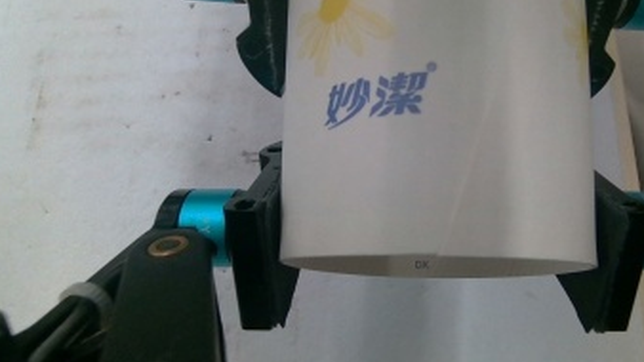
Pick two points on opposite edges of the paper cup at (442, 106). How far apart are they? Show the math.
Physical size ≈ 4.4 cm
Endpoints: (284, 106), (587, 106)
Size in the image = 587 - 284 = 303 px
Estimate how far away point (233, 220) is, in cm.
6.9
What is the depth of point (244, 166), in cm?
17.9
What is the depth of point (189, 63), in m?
0.19
